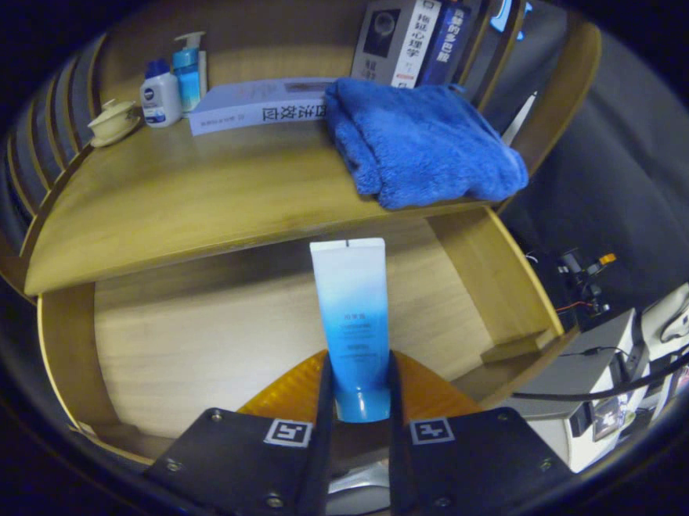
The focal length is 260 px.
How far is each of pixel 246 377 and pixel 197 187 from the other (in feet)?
0.674

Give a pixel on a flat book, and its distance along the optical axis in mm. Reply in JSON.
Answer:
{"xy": [259, 106], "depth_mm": 231}

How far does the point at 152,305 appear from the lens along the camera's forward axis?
9.15 inches

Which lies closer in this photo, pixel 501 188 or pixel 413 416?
pixel 413 416

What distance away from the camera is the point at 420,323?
265 mm

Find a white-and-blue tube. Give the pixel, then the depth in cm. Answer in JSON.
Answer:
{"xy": [351, 320], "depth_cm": 12.6}

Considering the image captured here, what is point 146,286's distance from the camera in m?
0.242

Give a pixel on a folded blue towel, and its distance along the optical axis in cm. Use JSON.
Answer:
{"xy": [420, 145], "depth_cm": 16.4}

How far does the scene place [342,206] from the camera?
0.194 meters

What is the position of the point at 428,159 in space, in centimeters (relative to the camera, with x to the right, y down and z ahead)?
(5.8, -8.0, 16.3)

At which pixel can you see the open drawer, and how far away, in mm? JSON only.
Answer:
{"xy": [207, 335], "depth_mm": 228}

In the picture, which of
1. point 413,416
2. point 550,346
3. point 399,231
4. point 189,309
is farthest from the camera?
point 399,231

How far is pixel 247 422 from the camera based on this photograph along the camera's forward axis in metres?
0.063

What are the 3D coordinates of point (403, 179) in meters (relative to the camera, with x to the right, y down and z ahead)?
(0.040, -0.063, 0.166)

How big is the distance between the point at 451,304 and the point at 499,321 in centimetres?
6.4

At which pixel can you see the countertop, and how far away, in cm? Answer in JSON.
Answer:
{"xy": [169, 202], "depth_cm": 17.6}

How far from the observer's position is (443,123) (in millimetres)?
195

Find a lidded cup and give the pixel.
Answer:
(112,120)

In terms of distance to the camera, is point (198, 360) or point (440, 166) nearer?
point (440, 166)

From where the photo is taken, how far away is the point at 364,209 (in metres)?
0.195

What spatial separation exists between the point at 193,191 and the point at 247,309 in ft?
0.472

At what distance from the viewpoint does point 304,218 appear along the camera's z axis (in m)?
0.183

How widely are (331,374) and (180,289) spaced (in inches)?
8.73
